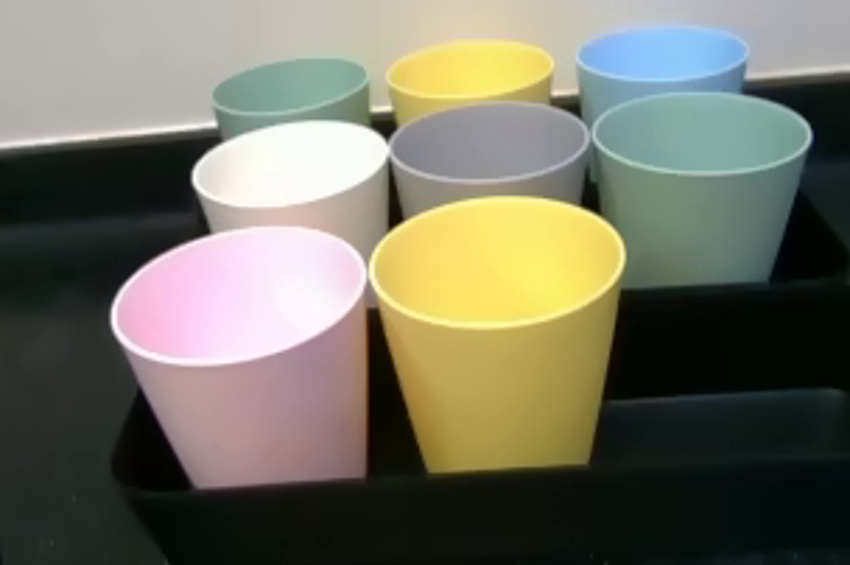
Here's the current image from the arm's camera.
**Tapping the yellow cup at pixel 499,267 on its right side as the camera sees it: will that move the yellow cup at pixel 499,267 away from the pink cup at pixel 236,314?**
No

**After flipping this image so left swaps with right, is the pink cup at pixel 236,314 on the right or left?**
Right

